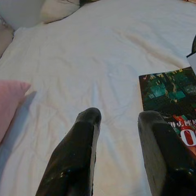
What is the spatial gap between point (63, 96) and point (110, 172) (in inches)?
8.81

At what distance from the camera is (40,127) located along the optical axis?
34.6 cm

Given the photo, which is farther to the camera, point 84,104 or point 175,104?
point 84,104

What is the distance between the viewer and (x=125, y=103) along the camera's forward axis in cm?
30.5

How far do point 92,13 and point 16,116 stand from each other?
625 millimetres

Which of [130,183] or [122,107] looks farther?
[122,107]

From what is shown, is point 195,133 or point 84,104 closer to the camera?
point 195,133

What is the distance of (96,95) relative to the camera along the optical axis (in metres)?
0.355

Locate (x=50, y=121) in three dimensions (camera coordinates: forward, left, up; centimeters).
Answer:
(35.1, 10.0, -4.9)

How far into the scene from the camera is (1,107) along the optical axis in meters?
0.328

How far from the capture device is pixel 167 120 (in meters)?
0.236

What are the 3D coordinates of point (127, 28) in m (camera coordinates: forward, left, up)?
(0.545, -0.098, 0.232)

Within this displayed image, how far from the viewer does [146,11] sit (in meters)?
0.587

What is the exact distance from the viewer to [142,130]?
87 millimetres

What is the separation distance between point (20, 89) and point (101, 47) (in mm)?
259

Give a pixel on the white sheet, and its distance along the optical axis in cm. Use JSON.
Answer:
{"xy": [96, 61], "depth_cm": 46.1}

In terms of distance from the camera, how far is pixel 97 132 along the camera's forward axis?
88 millimetres

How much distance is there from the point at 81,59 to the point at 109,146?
12.44 inches
